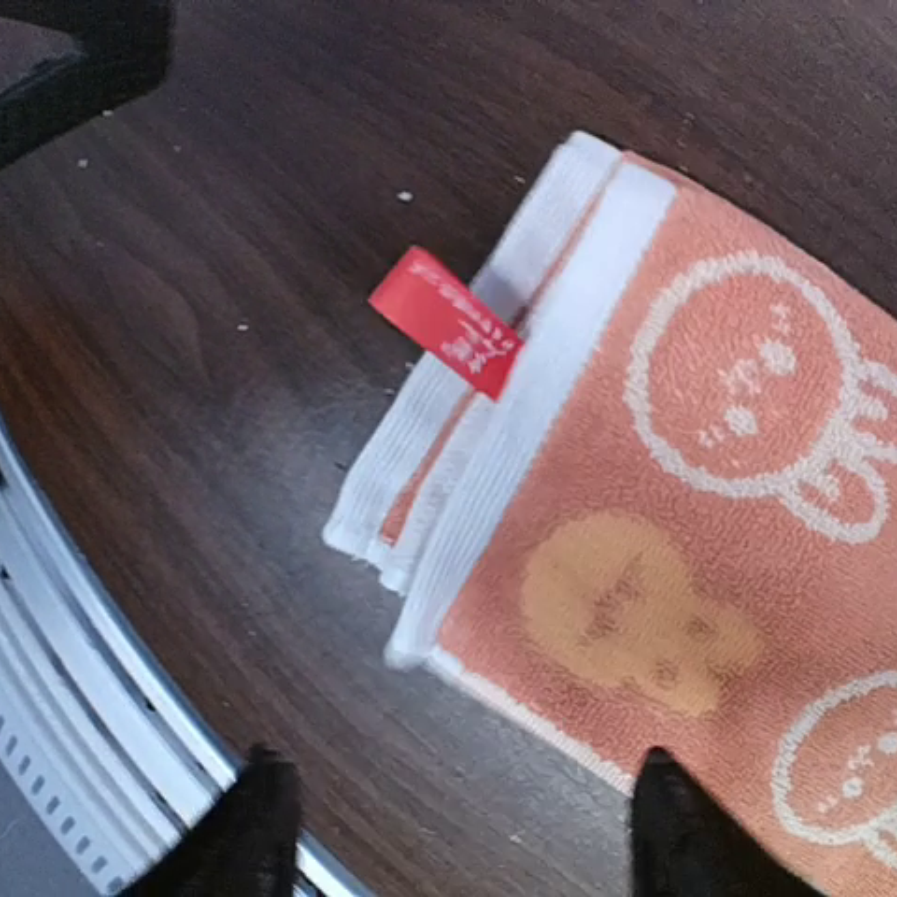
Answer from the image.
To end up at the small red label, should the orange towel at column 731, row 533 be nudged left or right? left
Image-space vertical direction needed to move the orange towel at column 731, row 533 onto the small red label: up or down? up
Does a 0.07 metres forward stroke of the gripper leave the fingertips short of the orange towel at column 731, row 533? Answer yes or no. no
